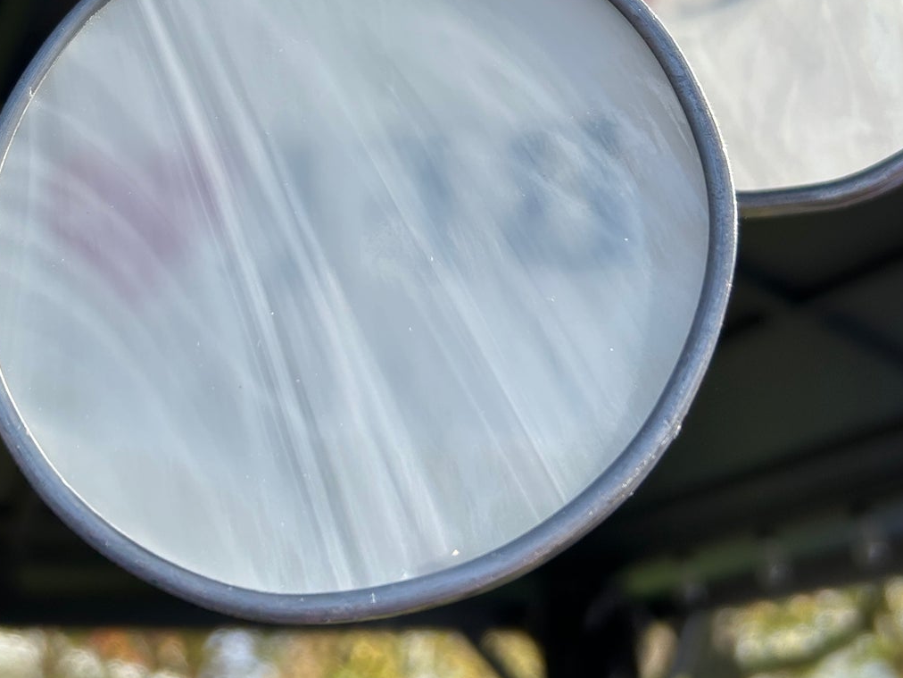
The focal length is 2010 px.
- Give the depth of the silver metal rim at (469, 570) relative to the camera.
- approx. 20.6 cm
